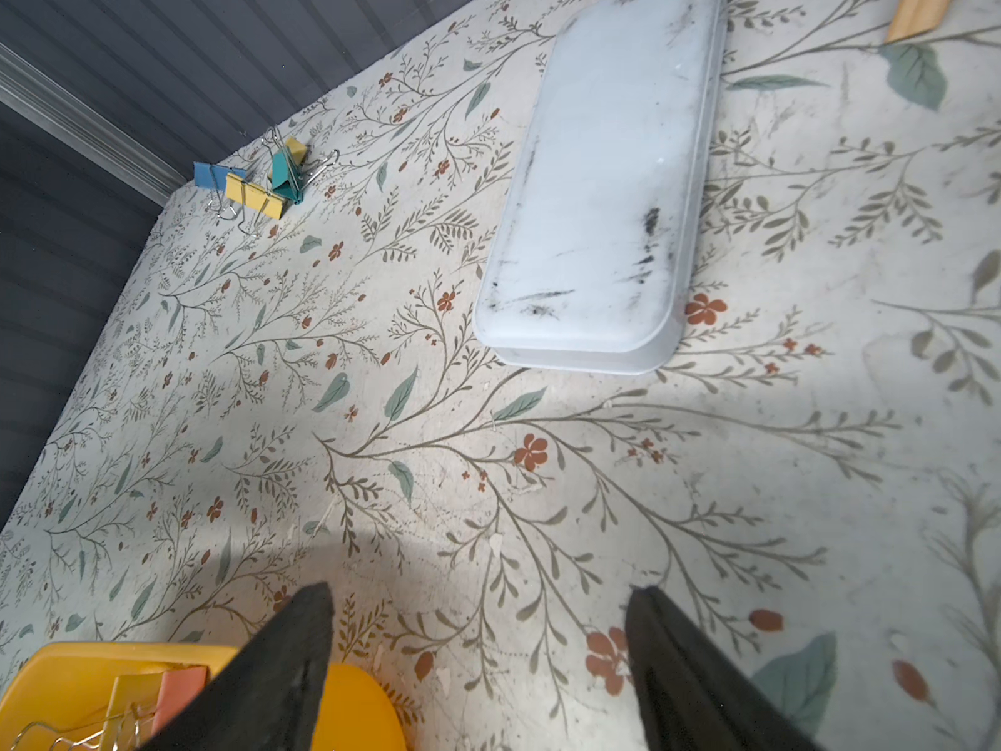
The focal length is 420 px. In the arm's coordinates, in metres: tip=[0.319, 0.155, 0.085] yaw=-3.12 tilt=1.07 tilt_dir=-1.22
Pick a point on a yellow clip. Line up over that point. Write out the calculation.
Yellow clip: at (244, 191)
Going straight down, the gripper lands at: (591, 614)
Gap right in the image: about -0.280 m
Gap up in the image: about 0.328 m
Image right, in the arm's axes = (cos(yaw), sin(yaw)) = (cos(-3.12), sin(-3.12)) = (-1.000, -0.022)
Image up, in the arm's axes = (-sin(yaw), cos(yaw)) = (0.022, -1.000)
Move = gap right * image right + gap up * image up = -0.280 * (-1.000, -0.022) + 0.328 * (0.022, -1.000) = (0.287, -0.322) m
Target = tip + move = (0.319, 0.155) + (0.287, -0.322) = (0.606, -0.167) m
Distance to move = sqrt(0.287^2 + (-0.322)^2) = 0.431 m
Lined up to begin with (within 0.02 m)? 0.431 >= 0.02, so no
